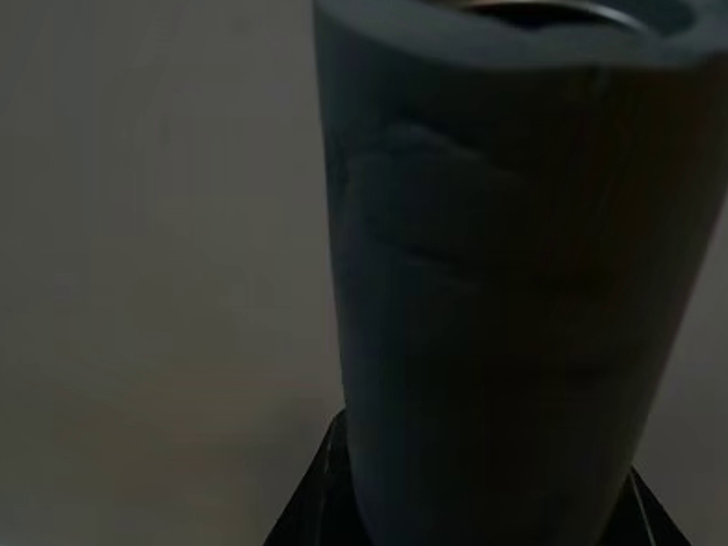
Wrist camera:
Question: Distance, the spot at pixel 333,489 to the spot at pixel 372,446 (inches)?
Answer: around 0.5 in

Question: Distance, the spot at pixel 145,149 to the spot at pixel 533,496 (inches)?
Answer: around 15.5 in

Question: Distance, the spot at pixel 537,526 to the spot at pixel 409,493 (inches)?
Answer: around 0.4 in

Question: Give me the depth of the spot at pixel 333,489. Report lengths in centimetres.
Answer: around 7.1 cm

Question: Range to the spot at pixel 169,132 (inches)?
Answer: around 16.1 in

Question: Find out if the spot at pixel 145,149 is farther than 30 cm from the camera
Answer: yep

